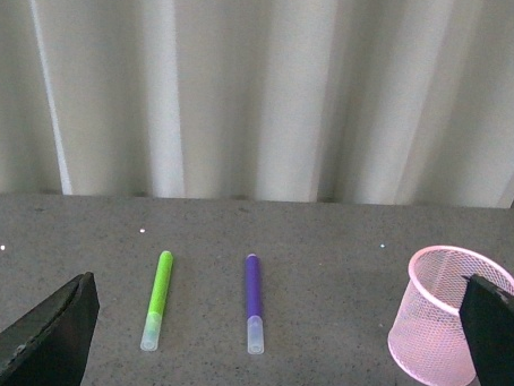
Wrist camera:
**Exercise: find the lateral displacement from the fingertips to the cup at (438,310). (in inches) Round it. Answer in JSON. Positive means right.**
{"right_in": 6}

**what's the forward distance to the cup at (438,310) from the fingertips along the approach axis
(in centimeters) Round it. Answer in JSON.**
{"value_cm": 19}

